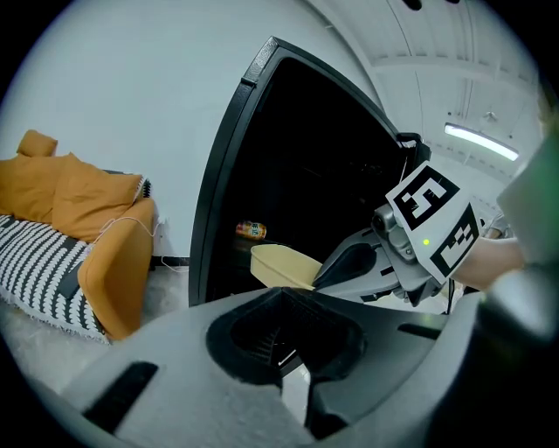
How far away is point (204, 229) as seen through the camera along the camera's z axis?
0.173 m

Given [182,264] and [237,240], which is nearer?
[237,240]

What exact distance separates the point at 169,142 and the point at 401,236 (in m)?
0.969

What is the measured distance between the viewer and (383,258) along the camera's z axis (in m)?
0.120

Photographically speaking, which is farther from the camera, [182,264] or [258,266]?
[182,264]

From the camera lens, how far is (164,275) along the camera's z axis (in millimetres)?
731

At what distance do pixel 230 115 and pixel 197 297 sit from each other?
29.9cm

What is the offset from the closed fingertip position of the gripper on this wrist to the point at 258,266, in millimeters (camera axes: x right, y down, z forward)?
(-45, 20, 109)

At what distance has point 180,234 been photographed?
0.784 meters

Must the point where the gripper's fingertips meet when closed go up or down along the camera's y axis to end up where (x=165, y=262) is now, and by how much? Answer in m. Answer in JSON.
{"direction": "down", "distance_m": 0.241}

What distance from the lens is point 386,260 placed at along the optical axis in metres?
0.116

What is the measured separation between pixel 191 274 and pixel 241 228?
10.49 inches

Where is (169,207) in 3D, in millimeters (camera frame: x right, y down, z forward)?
(-685, -100, 681)

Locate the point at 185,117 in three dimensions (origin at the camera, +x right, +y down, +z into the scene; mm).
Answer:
(-520, -587, 517)

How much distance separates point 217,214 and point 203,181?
4.8 cm

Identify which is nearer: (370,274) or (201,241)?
(370,274)

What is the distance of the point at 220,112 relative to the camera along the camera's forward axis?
59.8cm

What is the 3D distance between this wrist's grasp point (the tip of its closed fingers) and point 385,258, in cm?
10.8

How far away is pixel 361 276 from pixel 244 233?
39.4cm

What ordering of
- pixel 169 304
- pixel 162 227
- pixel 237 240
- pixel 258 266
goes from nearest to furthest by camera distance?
pixel 258 266 < pixel 237 240 < pixel 169 304 < pixel 162 227

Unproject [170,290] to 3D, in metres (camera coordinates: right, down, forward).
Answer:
(-0.711, 0.433, 0.662)

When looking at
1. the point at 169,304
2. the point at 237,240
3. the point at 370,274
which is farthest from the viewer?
the point at 169,304

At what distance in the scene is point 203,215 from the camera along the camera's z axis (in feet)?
0.546

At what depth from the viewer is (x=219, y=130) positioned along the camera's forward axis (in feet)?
0.450

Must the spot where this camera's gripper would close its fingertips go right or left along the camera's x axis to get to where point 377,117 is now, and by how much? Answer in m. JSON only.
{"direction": "right", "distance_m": 0.180}

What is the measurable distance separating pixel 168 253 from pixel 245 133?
104.7 centimetres

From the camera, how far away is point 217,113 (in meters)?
0.595
